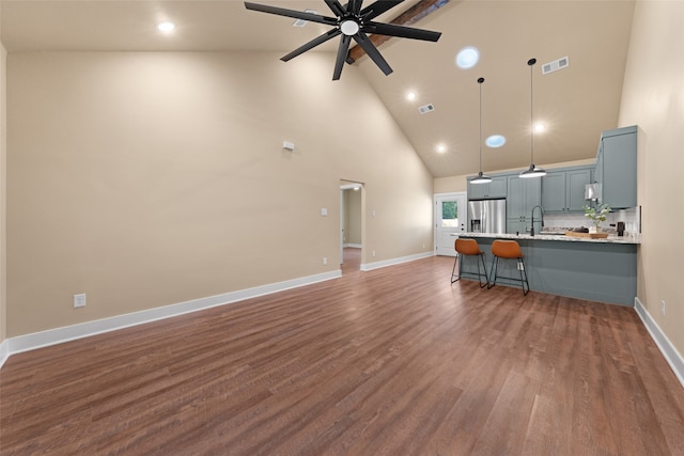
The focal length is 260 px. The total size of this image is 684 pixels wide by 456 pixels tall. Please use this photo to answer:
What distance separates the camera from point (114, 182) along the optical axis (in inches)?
118

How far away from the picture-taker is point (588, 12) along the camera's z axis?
13.3 ft

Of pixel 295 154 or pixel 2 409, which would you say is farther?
pixel 295 154

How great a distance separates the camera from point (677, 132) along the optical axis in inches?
83.7

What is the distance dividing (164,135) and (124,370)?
2.65m

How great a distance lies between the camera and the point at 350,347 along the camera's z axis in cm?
250

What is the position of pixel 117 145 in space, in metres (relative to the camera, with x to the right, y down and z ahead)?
(-2.56, -0.94, 3.00)

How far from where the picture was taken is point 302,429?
1527 millimetres

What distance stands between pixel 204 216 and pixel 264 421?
285cm

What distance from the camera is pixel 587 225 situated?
6.27 m

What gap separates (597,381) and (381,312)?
203cm

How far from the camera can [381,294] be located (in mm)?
4277

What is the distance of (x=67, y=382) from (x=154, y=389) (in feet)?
2.46

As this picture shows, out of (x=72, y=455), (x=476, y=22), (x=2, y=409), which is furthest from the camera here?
(x=476, y=22)

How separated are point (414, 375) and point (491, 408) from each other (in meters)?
0.53

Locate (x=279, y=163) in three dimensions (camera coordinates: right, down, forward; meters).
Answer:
(-1.07, -1.10, 4.50)

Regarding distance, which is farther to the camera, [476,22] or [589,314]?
[476,22]

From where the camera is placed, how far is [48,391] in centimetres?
193

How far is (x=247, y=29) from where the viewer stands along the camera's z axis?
347 cm

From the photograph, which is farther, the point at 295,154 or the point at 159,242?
the point at 295,154

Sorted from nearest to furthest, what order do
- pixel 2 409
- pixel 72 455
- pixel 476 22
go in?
1. pixel 72 455
2. pixel 2 409
3. pixel 476 22

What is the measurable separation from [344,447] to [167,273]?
304 centimetres

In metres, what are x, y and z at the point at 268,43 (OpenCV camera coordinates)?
(-1.12, -2.83, 4.03)
